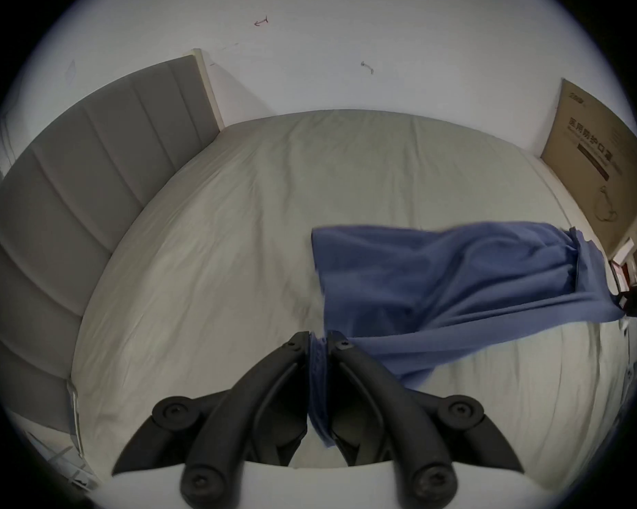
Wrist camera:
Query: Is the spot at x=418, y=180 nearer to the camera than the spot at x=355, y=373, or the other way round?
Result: The spot at x=355, y=373.
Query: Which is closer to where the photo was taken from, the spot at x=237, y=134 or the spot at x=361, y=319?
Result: The spot at x=361, y=319.
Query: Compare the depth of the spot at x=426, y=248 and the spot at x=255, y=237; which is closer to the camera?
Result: The spot at x=426, y=248.
